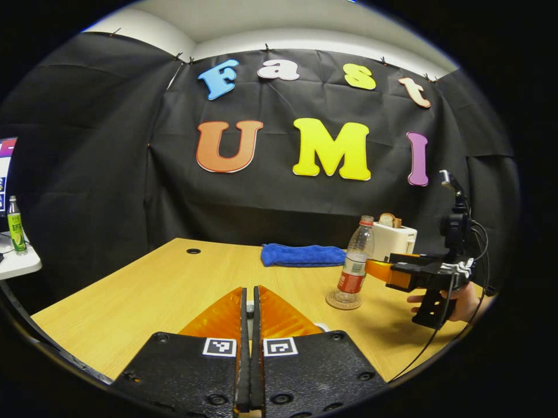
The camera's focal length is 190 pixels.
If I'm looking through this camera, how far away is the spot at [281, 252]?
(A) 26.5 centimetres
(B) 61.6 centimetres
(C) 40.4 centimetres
(B)
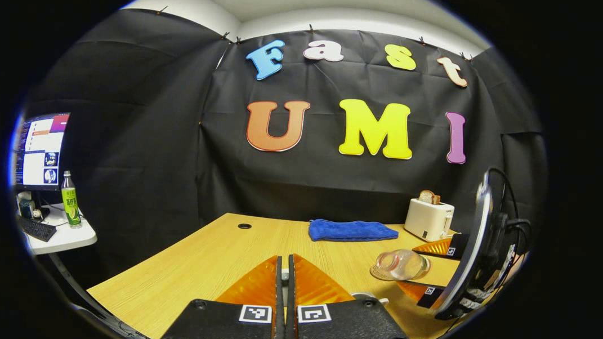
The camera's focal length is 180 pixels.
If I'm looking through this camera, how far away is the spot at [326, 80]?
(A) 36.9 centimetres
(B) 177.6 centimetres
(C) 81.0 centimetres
(C)
